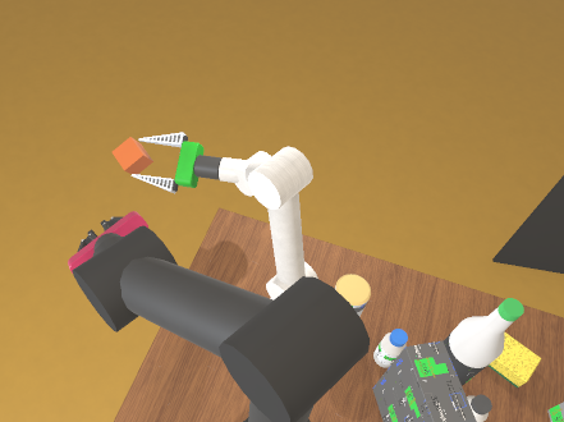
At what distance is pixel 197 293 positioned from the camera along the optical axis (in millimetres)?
534

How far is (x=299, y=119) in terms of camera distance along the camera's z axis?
274.8cm

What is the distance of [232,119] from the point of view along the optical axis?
270.2 centimetres

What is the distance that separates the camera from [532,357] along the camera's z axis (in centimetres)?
101.2

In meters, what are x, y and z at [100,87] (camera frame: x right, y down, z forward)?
(-0.976, -0.663, 2.752)

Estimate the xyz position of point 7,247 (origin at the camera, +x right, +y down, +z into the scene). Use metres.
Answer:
(-1.166, 0.154, 2.127)

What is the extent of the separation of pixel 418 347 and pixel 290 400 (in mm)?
443

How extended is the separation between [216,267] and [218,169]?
0.703 ft

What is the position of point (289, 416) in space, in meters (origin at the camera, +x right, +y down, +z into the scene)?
(0.006, 0.171, 0.427)

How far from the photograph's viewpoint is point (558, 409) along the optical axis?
0.96 m

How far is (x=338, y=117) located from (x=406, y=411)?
6.937 ft

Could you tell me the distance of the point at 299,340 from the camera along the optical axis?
0.44 meters

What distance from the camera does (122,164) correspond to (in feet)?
3.52

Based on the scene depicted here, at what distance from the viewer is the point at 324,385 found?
1.473 ft

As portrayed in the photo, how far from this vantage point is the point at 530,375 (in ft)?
3.25
